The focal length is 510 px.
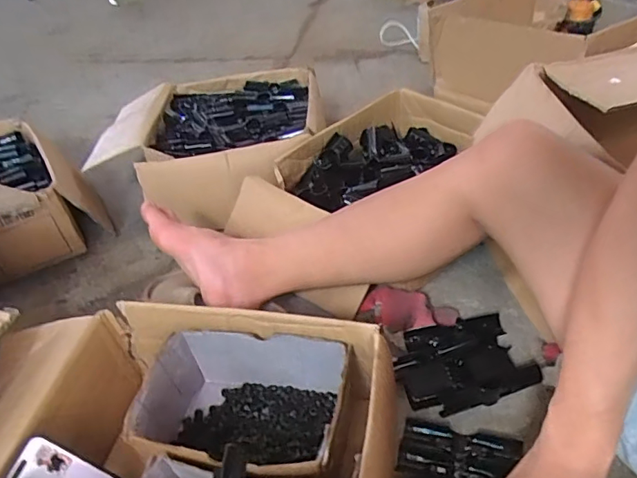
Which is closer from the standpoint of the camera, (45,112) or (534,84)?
(534,84)

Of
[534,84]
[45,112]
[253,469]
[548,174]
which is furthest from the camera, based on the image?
[45,112]

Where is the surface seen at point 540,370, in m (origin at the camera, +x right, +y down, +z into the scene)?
(0.269, 0.159, 0.594)

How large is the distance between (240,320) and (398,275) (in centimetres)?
19.4

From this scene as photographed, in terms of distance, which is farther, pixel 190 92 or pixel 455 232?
pixel 190 92

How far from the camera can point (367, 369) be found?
568mm

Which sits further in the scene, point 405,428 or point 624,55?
point 624,55

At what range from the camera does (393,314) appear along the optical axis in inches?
27.30

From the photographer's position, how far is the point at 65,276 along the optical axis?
2.876 feet

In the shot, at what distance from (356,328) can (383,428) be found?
0.394ft

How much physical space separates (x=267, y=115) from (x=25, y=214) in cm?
45.5

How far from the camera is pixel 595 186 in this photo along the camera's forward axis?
1.593 ft

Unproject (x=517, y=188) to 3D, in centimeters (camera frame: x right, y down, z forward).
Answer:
(20.5, -5.2, 51.4)

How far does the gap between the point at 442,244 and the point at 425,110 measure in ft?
1.48

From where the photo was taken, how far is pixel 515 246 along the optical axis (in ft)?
1.73

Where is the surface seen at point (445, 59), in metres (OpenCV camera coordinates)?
(0.224, -0.312, 0.891)

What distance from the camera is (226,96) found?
109.8cm

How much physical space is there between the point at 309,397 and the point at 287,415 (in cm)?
3.3

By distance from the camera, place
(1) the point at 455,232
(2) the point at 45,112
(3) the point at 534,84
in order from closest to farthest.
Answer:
1. (1) the point at 455,232
2. (3) the point at 534,84
3. (2) the point at 45,112

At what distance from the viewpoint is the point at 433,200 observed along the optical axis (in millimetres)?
568

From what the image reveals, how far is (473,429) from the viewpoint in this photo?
0.57 metres

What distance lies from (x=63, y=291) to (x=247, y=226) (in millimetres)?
329

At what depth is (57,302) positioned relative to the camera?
81.8 cm
